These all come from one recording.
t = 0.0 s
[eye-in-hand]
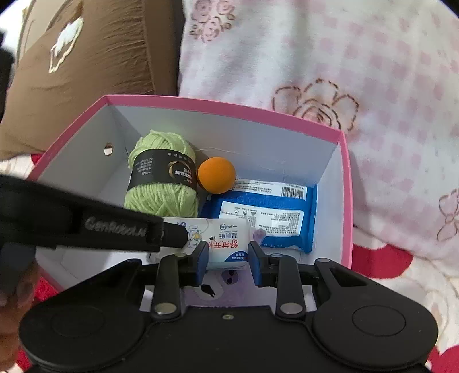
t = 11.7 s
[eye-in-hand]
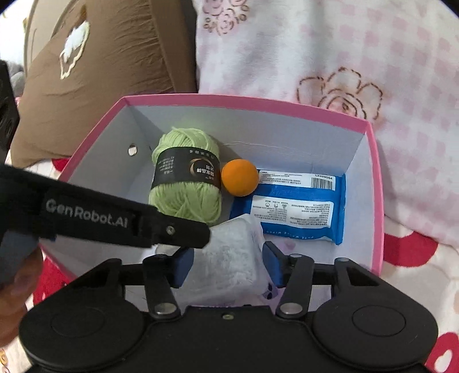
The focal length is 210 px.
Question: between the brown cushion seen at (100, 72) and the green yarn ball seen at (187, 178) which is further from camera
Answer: brown cushion

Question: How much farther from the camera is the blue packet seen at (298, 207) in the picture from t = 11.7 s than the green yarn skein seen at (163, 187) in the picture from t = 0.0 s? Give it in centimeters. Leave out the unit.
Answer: 2.5

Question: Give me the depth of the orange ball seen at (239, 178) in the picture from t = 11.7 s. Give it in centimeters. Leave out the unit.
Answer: 19.2

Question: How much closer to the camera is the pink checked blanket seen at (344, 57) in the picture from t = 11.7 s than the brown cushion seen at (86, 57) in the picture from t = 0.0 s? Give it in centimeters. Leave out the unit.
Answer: 6.0

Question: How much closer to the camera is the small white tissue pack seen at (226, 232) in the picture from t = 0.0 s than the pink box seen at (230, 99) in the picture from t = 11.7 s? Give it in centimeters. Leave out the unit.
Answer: 3.9

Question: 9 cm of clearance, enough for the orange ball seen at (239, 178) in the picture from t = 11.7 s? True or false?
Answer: True.

